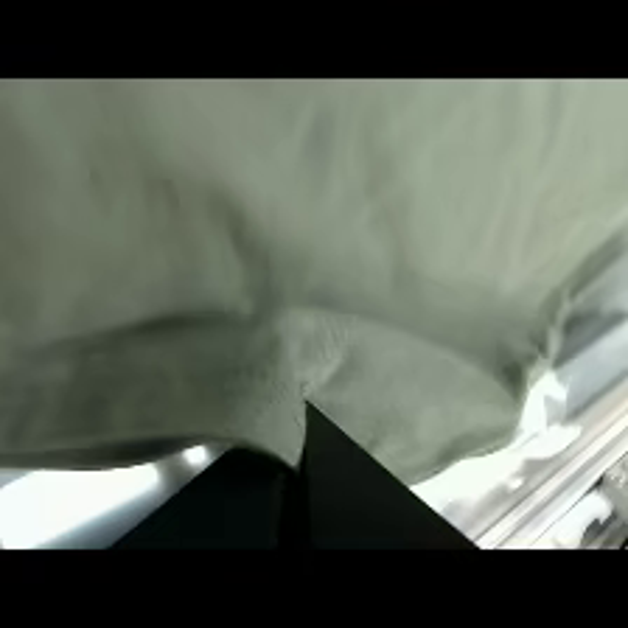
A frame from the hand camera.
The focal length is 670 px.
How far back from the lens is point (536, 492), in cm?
43.2 cm.

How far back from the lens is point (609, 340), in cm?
41.1 cm.

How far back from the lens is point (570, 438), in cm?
44.6 cm.

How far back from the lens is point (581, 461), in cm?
44.8 cm.

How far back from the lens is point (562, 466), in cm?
44.3 cm.

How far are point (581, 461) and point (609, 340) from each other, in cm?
8.9 cm.

